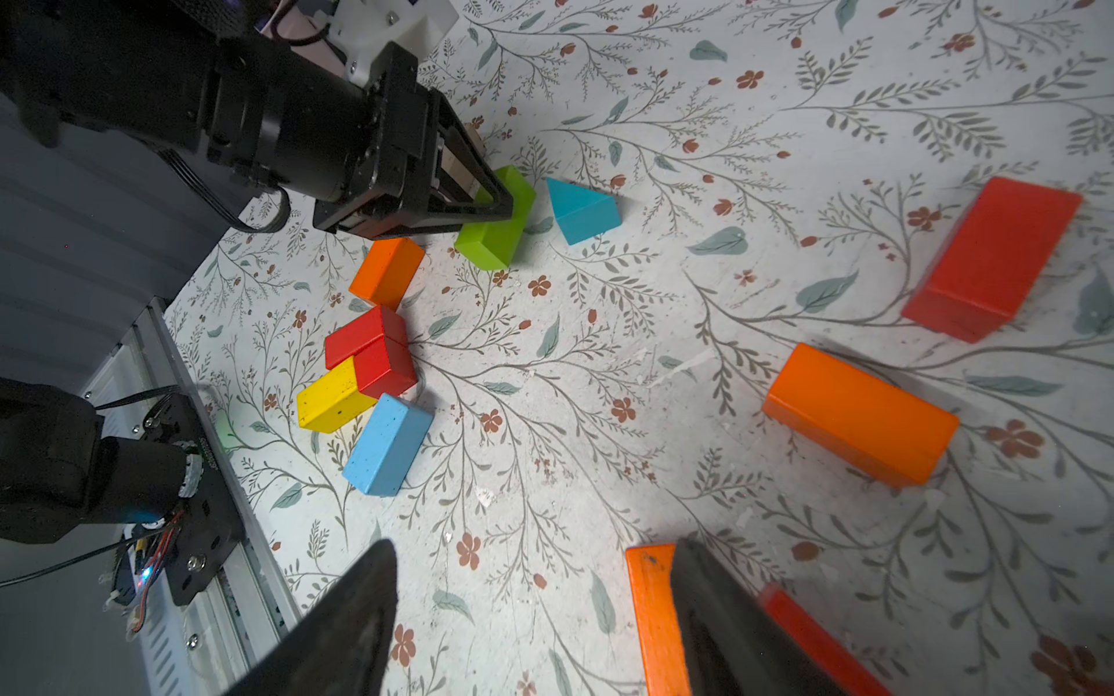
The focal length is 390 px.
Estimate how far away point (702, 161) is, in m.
0.27
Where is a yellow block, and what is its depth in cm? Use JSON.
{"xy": [331, 402], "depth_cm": 28.7}
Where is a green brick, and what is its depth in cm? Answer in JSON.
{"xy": [485, 242], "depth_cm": 25.3}
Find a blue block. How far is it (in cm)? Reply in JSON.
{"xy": [384, 453], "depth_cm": 25.1}
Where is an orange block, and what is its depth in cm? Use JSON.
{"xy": [888, 431], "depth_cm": 15.8}
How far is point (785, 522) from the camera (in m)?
0.18
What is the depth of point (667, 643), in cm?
16.0
